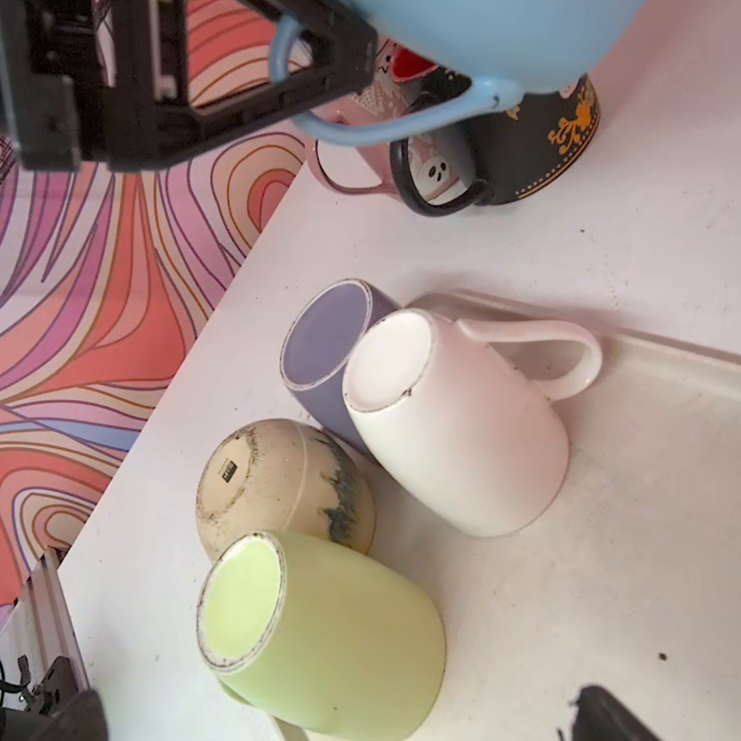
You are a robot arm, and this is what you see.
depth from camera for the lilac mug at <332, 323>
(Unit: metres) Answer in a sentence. Seen from the camera, the lilac mug at <332, 323> lies at a depth of 0.320 m.
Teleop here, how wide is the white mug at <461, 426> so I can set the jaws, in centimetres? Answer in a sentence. To fit around the white mug at <461, 426>, the fingers should spread 11.6 cm.
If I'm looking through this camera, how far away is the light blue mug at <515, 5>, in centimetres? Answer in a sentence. The estimated depth of the light blue mug at <515, 5> from the camera is 15.8 cm.
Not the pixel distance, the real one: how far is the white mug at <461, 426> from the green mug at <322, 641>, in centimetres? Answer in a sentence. The straight-line distance between the white mug at <461, 426> and the green mug at <322, 641> is 10.2 cm.
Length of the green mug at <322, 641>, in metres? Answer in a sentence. Tip to tip, the green mug at <322, 641> measures about 0.121 m.
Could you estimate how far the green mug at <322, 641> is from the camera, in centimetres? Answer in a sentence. From the viewpoint of this photo, the green mug at <322, 641> is 22.3 cm away.
